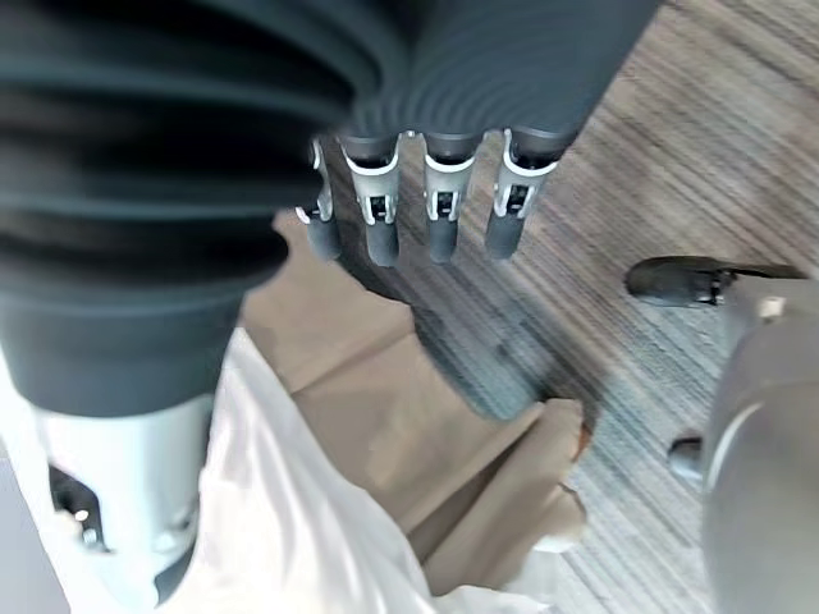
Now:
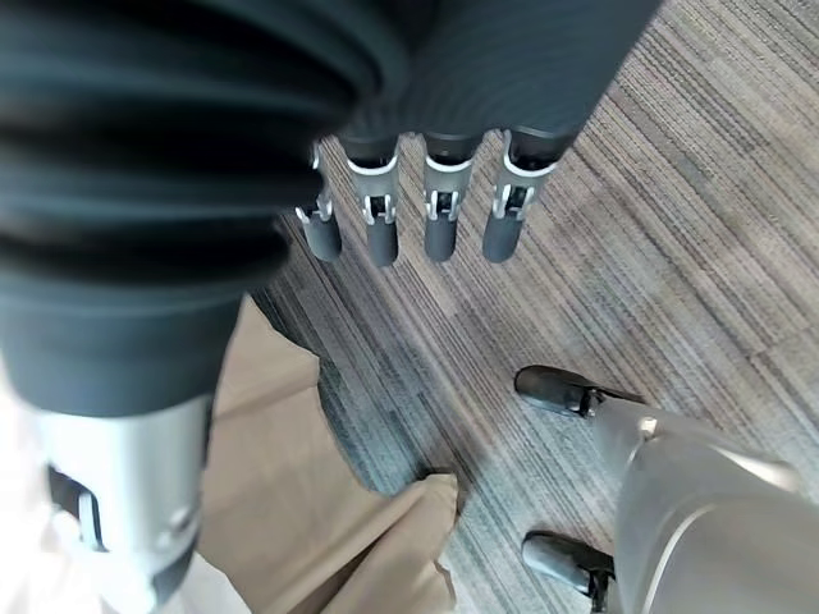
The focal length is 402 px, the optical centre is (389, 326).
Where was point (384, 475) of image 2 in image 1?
[505, 407]
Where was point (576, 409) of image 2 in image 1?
[705, 299]
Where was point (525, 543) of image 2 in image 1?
[672, 452]
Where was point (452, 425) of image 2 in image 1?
[564, 345]
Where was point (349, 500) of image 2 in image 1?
[467, 428]
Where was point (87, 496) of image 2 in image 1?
on the gripper
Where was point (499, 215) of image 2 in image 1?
on the gripper
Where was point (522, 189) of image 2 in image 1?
on the gripper
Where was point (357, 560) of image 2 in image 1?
[481, 479]
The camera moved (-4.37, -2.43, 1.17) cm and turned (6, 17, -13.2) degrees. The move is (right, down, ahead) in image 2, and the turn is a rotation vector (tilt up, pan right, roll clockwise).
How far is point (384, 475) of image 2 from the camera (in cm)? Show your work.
Match in image 1: (505, 407)
Lens distortion: small
Without the rotation = (505, 407) rotated by (-6, -17, 13.2) degrees = (359, 459)
Disparity in x = 359 - 384 = -25 px
Pixels from centre = 359 - 389 = -30 px
Depth = (focal length × move right - pixels from centre × move ahead) / disparity = (402 × (-4.37) - (-30) × 1.17) / (-25) = (-1756.74 - (-35.1)) / (-25) = -1721.64 / (-25) = 68.9 cm
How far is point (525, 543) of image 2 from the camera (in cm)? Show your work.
Match in image 1: (672, 452)
Lens distortion: small
Without the rotation = (672, 452) rotated by (-6, -17, 13.2) degrees = (494, 523)
Disparity in x = 494 - 525 = -31 px
Pixels from centre = 494 - 389 = 105 px
Depth = (focal length × move right - pixels from centre × move ahead) / disparity = (402 × (-4.37) - 105 × 1.17) / (-31) = (-1756.74 - 122.85) / (-31) = -1879.59 / (-31) = 60.6 cm
